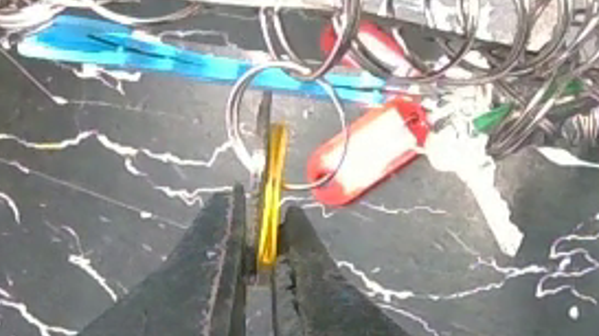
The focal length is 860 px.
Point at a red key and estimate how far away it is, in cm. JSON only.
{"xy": [385, 137], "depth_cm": 29.7}
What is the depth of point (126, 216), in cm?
33.8
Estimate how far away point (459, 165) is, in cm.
28.6
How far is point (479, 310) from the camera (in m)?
0.279
